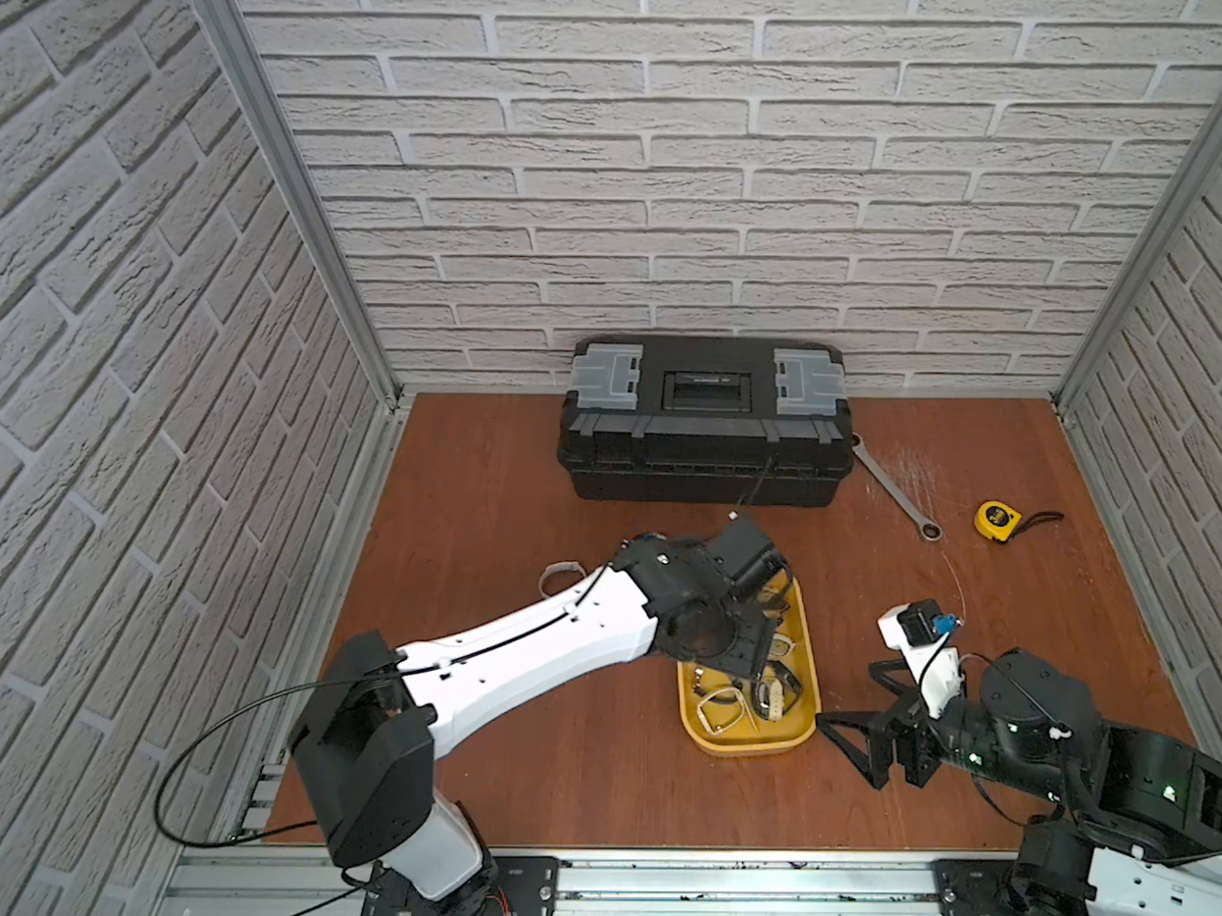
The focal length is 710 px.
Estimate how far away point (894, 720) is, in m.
0.598
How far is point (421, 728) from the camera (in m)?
0.423
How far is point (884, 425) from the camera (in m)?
1.199
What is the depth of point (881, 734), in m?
0.584
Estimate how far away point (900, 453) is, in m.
1.155
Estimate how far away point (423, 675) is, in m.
0.449
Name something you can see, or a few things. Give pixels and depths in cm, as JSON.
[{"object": "silver combination wrench", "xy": [930, 531], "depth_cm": 105.4}]
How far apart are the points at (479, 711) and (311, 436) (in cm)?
73.1
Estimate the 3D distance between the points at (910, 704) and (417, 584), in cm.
69.4
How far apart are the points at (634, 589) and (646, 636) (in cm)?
3.6
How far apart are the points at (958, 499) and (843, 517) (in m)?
0.186
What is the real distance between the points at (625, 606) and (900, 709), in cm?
25.8
